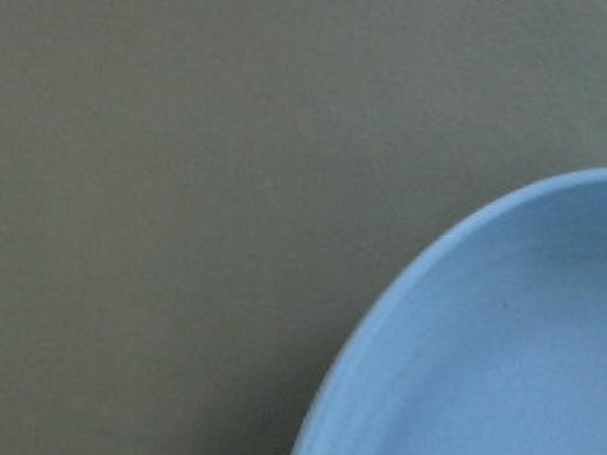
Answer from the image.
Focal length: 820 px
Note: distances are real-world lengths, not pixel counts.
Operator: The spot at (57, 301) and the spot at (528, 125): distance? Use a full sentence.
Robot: A straight line from the spot at (57, 301) to the spot at (528, 125) would be 12.9 cm long.
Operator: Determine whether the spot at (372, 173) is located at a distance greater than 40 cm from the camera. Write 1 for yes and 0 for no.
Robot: 0
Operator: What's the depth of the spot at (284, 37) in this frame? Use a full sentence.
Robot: In camera coordinates, the spot at (284, 37) has a depth of 20.3 cm.
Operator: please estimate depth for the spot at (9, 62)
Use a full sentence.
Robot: The range from the camera to the spot at (9, 62) is 17.9 cm.
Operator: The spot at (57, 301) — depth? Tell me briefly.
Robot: The spot at (57, 301) sits 17.5 cm from the camera.
